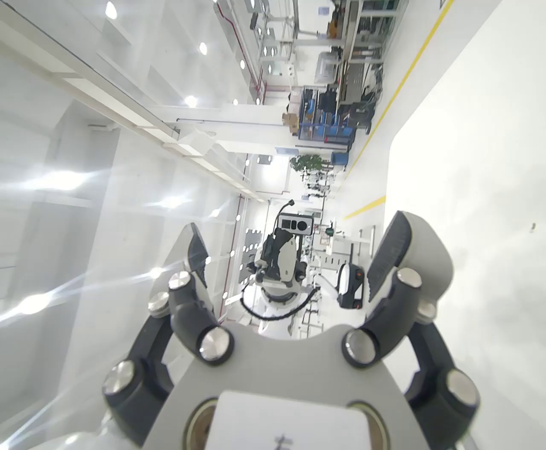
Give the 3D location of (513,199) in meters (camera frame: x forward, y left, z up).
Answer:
(0.246, -0.291, 0.015)

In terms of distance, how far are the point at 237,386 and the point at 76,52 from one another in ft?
14.57

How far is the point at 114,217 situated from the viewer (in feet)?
12.09

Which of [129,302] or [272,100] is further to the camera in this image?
[272,100]

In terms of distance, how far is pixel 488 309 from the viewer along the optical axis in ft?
0.85

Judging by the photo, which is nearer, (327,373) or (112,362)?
(327,373)

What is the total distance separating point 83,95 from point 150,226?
2.66 m

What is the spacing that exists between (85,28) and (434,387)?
4877 mm

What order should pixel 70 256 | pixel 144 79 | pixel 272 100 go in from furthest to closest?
pixel 272 100 → pixel 144 79 → pixel 70 256

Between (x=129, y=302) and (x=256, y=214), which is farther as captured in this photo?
(x=256, y=214)

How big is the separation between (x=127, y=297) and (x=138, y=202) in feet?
6.76

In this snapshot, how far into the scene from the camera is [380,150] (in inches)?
120.76

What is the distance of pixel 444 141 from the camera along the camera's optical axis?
0.39 m

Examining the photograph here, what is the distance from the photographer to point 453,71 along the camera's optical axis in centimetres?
39.6

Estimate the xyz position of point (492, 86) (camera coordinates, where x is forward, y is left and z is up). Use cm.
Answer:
(29.9, -32.1, 19.6)

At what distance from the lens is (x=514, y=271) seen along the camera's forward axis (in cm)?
23.4

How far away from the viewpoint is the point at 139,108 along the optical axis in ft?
11.34

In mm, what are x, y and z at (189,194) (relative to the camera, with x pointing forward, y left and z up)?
(5521, 2914, 467)

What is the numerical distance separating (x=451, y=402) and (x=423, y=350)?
0.061ft

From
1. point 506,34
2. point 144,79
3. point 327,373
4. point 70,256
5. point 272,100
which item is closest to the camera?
point 327,373

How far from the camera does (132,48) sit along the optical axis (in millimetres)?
3603

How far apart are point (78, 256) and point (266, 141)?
167.56 inches

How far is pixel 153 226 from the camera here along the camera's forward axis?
4542 millimetres
